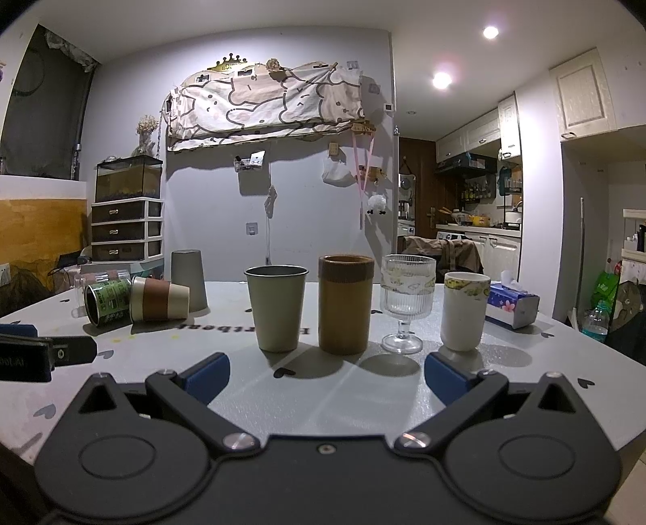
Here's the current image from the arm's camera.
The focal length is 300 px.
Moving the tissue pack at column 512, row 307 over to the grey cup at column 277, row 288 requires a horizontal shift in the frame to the left.
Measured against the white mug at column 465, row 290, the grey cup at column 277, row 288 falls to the left in the image.
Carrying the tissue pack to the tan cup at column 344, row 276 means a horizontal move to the left in the frame.
